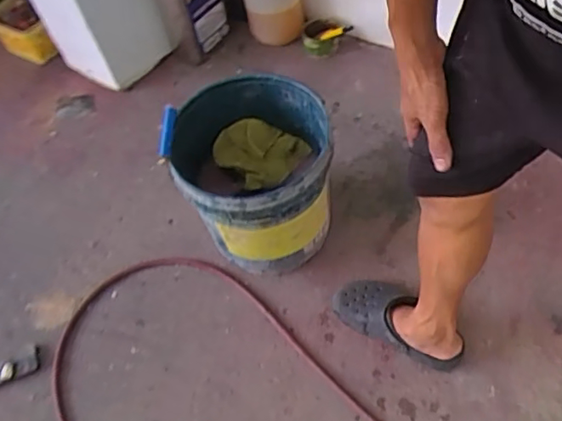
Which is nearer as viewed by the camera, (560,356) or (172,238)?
(560,356)

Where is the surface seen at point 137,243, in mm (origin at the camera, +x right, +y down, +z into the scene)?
(-343, 78, 1394)

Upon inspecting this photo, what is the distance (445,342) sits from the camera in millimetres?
1030

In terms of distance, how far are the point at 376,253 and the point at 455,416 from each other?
0.378 metres

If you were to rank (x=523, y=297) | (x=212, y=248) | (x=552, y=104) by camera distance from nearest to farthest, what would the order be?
(x=552, y=104) → (x=523, y=297) → (x=212, y=248)

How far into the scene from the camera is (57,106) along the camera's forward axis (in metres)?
1.756

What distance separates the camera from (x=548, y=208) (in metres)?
1.274

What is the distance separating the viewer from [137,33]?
1.644 meters

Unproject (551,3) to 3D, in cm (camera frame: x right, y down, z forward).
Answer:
(14.8, -11.3, 30.7)

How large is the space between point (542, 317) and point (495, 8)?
752 millimetres

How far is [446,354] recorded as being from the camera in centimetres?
105.3

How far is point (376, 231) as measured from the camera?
1.306 m

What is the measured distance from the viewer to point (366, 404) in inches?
42.48

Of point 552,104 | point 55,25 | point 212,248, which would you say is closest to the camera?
point 552,104

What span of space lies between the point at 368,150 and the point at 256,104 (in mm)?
355

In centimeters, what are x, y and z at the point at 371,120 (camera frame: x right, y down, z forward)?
(24.0, -23.8, 149.9)

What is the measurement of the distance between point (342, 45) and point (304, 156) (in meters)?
0.564

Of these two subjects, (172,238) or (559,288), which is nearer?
(559,288)

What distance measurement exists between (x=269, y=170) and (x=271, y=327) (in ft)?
1.078

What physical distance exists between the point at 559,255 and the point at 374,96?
24.70 inches

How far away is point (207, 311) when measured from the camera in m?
1.248

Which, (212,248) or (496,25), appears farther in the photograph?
(212,248)

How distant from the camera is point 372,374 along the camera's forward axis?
1.109 meters
